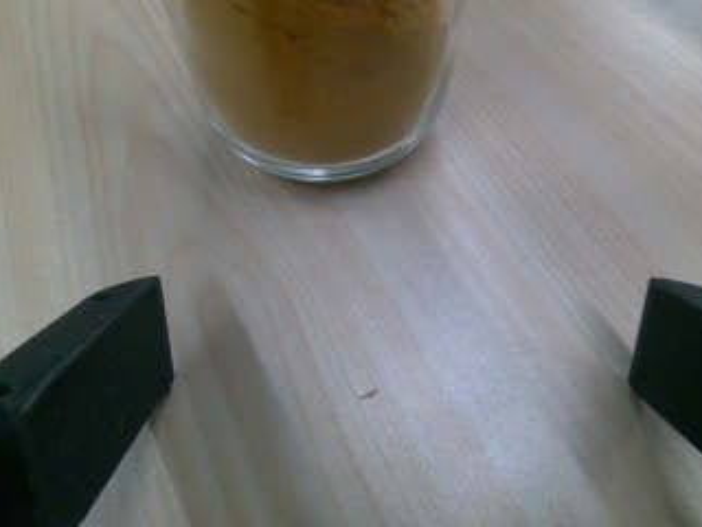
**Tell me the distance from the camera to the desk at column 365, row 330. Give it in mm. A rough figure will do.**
Its depth is about 136 millimetres.

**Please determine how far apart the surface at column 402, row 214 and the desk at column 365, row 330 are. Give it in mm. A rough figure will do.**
Close to 41 millimetres.

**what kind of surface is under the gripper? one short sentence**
It's a light surface with a wood-grain pattern.

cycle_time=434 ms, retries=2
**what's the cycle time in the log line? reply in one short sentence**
The cycle time is 434 ms.

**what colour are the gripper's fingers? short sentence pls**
The gripper's fingers are black.

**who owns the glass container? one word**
Unknown

